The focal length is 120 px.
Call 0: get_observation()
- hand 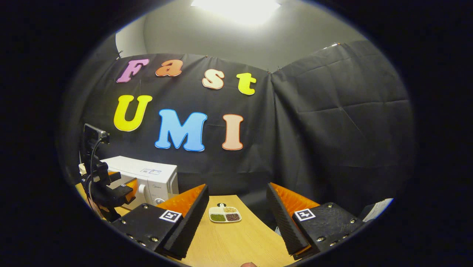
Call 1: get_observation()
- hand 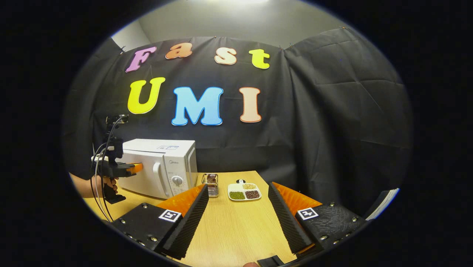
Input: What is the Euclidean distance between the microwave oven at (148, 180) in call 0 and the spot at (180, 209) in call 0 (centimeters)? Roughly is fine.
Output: 39 cm
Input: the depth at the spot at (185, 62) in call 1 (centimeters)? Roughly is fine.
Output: 70 cm
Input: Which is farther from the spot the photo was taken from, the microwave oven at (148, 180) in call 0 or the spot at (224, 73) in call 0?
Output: the spot at (224, 73) in call 0
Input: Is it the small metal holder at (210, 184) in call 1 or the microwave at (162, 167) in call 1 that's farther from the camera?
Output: the small metal holder
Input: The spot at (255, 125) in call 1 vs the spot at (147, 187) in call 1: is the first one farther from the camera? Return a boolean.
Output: true
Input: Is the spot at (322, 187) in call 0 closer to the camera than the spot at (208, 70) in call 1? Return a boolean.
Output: true
